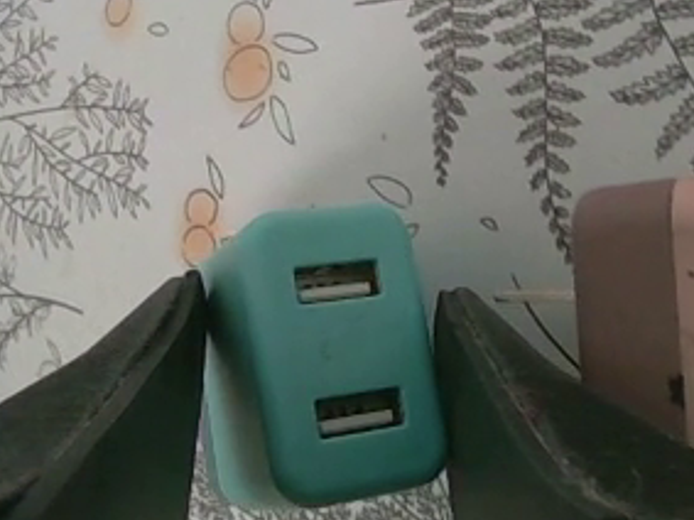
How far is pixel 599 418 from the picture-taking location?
0.09 m

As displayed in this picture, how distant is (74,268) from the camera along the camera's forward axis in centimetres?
22.2

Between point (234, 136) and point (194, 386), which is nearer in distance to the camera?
point (194, 386)

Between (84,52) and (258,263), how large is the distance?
11.2 centimetres

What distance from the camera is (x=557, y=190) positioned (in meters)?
0.15

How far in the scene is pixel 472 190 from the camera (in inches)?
6.29

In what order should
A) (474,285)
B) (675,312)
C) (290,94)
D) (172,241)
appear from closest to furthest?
(675,312)
(474,285)
(290,94)
(172,241)

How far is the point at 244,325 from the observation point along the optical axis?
0.425 ft

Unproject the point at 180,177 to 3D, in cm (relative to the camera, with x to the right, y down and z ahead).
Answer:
(-3.5, -1.7, 20.0)

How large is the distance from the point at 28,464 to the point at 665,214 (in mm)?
76

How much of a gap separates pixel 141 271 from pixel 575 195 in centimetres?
10.0

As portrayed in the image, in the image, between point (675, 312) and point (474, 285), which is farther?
point (474, 285)

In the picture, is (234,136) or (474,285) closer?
(474,285)

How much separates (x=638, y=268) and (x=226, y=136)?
0.325 ft

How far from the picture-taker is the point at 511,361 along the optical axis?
0.11 metres

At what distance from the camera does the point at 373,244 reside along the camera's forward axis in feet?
0.44

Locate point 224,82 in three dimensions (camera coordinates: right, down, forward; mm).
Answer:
(-25, -36, 192)

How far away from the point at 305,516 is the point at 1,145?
0.12 m

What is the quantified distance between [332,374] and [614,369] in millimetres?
36

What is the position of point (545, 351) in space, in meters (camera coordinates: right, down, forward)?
(0.031, 0.014, 0.154)

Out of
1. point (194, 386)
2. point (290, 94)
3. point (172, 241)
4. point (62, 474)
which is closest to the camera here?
point (62, 474)

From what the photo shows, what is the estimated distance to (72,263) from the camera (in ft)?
0.73

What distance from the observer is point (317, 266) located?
131mm
